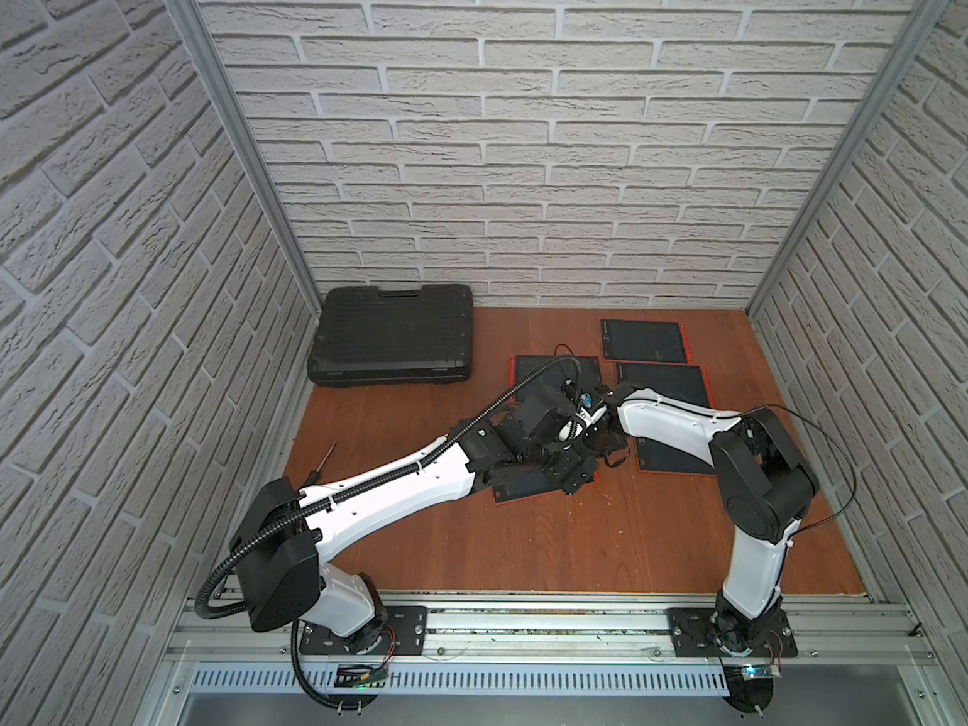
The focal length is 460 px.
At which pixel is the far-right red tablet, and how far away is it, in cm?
(645, 341), 116.1 cm
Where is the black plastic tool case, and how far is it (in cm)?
(363, 335), 106.9 cm
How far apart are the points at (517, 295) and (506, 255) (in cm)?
12.7
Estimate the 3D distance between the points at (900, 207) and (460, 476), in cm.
88.1
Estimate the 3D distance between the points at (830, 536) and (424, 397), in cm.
86.6
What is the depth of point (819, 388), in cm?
100.7
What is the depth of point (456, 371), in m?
1.03
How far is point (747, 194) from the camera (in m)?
1.01
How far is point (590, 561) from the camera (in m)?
0.83
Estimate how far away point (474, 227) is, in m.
1.08
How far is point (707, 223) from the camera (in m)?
1.07
